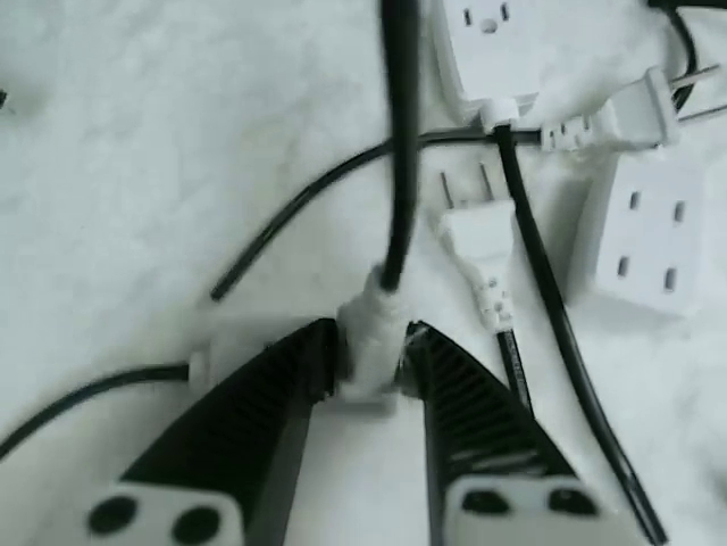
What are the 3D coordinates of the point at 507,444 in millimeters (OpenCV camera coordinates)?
(26, 31, 90)

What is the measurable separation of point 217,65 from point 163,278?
7.1 cm

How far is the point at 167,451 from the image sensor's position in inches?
3.44

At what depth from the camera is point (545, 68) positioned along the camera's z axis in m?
0.158

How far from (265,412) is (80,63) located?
0.138 meters

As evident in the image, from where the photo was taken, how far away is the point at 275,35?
0.169 m

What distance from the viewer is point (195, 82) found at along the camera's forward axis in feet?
0.541

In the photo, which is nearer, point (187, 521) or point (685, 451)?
point (187, 521)

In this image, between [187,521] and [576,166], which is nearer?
[187,521]

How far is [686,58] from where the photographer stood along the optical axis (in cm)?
15.6

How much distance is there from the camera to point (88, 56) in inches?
6.67

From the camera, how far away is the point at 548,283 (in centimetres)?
14.1

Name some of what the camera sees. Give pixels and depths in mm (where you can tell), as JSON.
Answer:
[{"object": "loose plug", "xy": [468, 234], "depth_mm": 143}, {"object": "white outlet socket", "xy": [244, 341], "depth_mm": 142}, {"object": "white two-prong plug", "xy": [366, 325]}]

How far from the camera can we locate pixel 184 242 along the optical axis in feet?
0.495

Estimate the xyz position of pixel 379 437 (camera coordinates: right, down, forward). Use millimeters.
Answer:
(6, 45, 136)

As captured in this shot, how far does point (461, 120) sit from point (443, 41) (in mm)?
24

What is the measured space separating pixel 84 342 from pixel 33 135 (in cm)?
6.9

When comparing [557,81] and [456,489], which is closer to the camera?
[456,489]
